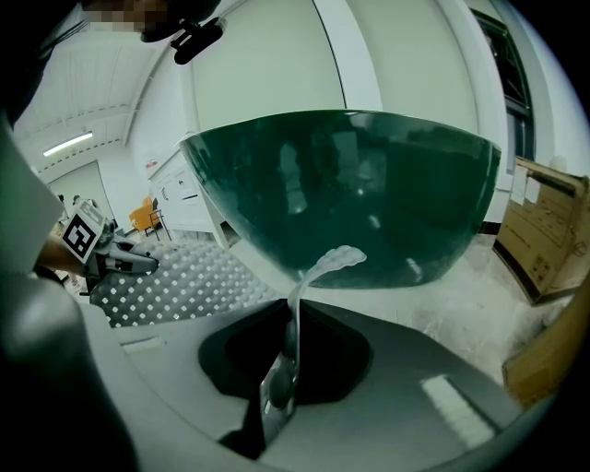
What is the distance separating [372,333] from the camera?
0.182 ft

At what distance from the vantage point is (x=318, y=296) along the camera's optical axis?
41.4 cm

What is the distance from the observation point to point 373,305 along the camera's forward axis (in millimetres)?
355

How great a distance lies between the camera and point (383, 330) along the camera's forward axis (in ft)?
0.19

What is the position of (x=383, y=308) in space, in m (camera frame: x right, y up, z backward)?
(0.259, -0.218, -0.340)

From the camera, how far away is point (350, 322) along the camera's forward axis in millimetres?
68

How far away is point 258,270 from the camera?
55.0 centimetres

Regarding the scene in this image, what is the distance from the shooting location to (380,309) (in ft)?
1.12

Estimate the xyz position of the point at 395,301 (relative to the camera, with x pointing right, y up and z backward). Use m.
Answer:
(0.306, -0.207, -0.346)

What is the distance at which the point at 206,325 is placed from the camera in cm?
5.8

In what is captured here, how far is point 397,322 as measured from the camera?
0.967 feet
